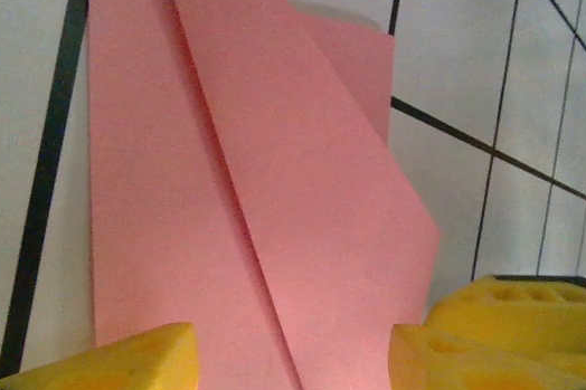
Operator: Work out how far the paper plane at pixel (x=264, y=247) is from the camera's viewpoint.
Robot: Approx. 12.3 cm
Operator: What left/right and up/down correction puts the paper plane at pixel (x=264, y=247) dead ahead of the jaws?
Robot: Left 0.7 cm / up 0.2 cm
